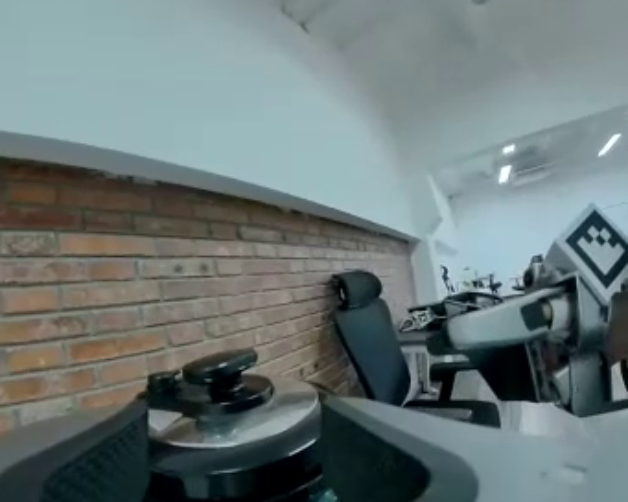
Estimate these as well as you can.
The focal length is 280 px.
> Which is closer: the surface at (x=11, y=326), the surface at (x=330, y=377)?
surface at (x=11, y=326)
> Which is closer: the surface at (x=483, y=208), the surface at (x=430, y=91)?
surface at (x=430, y=91)
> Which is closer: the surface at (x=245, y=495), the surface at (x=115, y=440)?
surface at (x=115, y=440)
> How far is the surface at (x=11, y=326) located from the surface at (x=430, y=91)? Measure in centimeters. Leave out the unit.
357.4
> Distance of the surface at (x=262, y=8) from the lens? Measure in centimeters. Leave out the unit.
124.7
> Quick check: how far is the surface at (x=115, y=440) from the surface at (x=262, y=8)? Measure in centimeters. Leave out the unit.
184.4
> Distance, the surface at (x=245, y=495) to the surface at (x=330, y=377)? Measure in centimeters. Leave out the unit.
109.4
